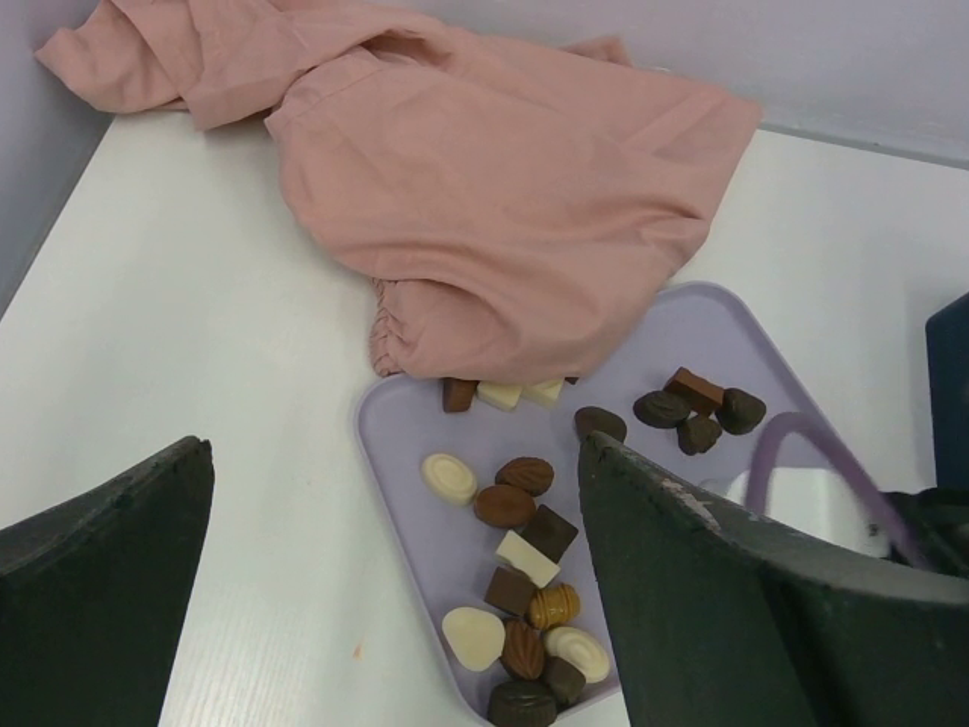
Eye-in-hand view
Q1. Hit the chocolate at column 662, row 409 from its left side, as seen in the image: would it move toward the picture's middle?
A1. no

Q2. Moving sideways, through which edge could the chocolate at column 662, row 409 leave the frame after the shorter trip: left or right?
A2. right

Q3. Which side of the image, left or right, is nearer to the lilac tray at column 701, row 333?
A3. right

